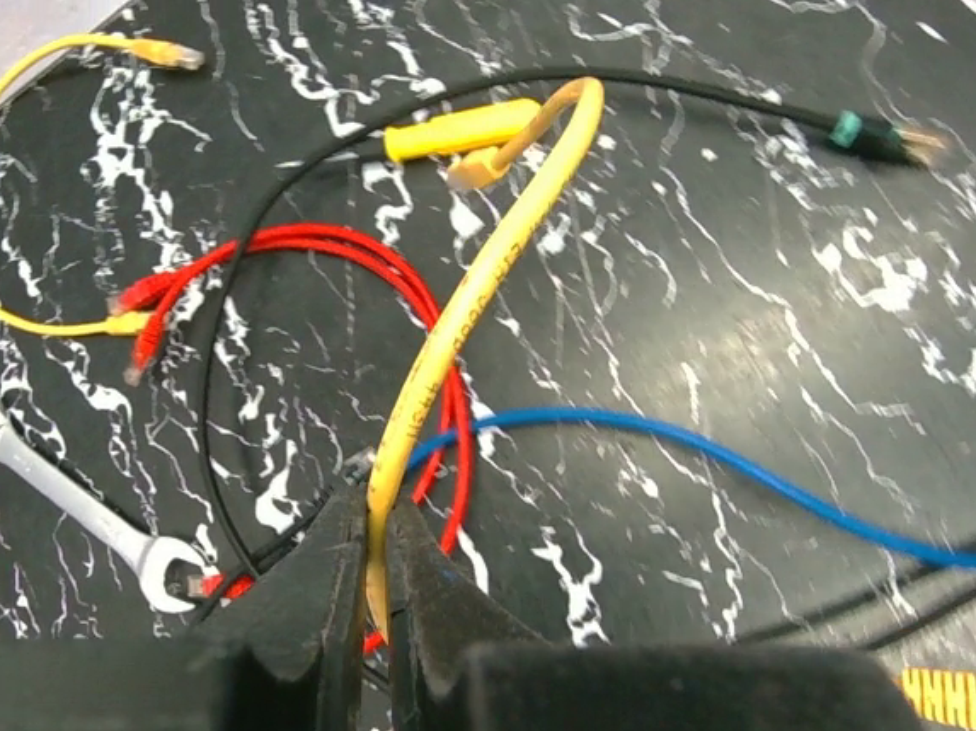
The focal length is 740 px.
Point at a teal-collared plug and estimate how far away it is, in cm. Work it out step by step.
Pixel: (864, 135)
Edge pixels: (831, 130), (941, 153)
Span in pixels = sqrt((941 - 831)^2 + (153 - 130)^2) = 112 px
Real span ≈ 4.7 cm
Depth = focal length * real span / span in pixels = 740 * 4.7 / 112 = 31.1 cm
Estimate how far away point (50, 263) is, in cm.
48.3
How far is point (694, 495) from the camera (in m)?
0.341
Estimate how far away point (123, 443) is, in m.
0.451
